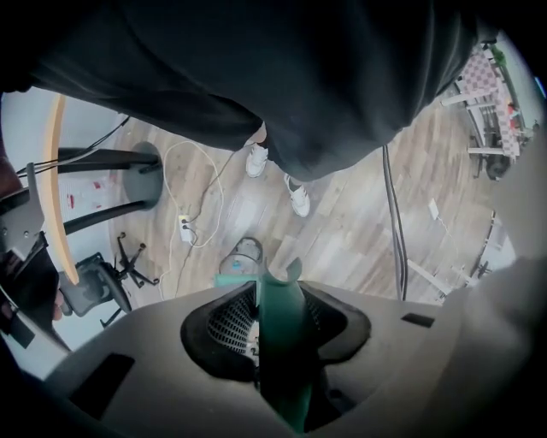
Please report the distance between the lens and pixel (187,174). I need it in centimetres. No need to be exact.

76

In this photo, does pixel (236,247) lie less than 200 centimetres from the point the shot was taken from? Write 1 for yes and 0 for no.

1

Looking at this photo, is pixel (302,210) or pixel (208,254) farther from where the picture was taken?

pixel (208,254)

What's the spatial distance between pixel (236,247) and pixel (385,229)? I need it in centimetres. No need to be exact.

117

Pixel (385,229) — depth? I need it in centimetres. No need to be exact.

84

